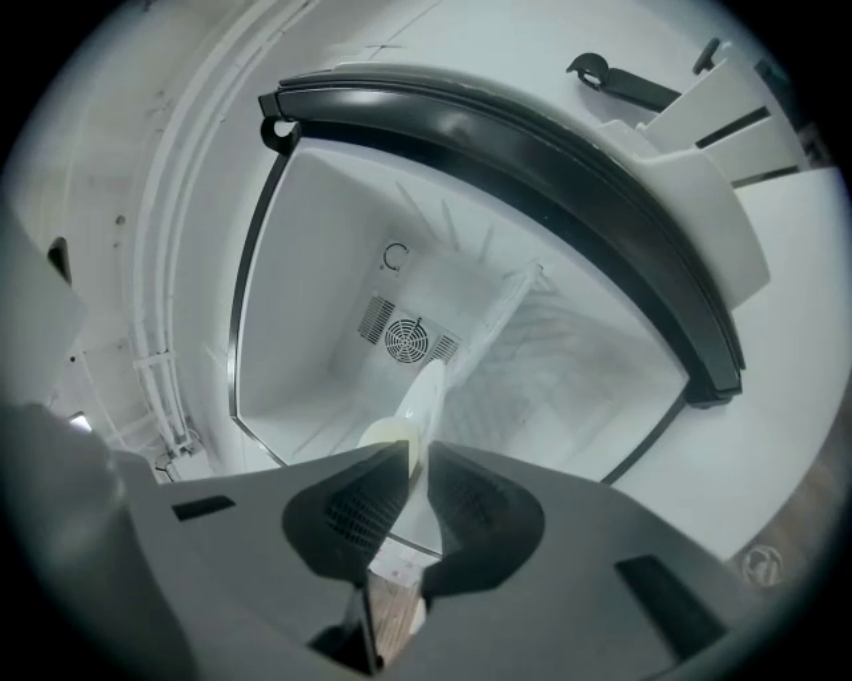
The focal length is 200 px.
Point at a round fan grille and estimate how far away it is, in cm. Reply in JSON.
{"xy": [406, 341], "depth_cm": 35.4}
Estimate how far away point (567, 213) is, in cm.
8.2
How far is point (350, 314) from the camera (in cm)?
37.9
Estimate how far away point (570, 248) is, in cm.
10.3
